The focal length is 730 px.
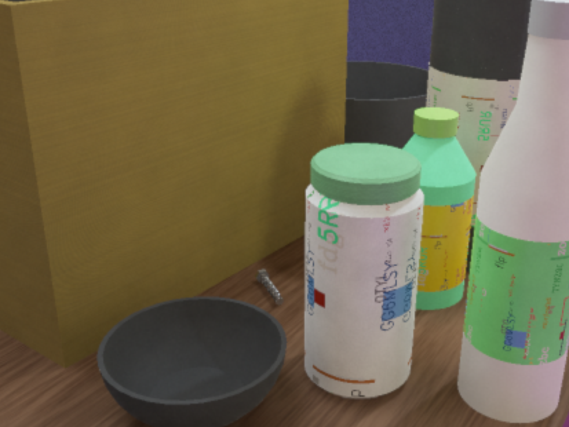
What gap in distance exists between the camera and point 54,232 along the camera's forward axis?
0.430 metres

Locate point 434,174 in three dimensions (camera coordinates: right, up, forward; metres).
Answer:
(0.101, 0.026, 0.482)

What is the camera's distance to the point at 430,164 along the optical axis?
484 millimetres

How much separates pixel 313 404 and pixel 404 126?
0.349 metres

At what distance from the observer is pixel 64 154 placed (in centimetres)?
42.1

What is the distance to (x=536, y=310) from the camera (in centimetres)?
37.7

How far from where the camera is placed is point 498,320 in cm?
38.8

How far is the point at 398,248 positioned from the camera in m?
0.387

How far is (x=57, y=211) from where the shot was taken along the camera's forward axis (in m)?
0.428

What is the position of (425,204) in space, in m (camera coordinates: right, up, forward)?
(0.096, 0.006, 0.487)

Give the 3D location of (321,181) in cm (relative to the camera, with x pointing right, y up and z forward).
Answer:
(2.0, 1.7, 38.4)

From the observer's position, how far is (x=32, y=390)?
0.444m

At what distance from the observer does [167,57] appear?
46.1cm
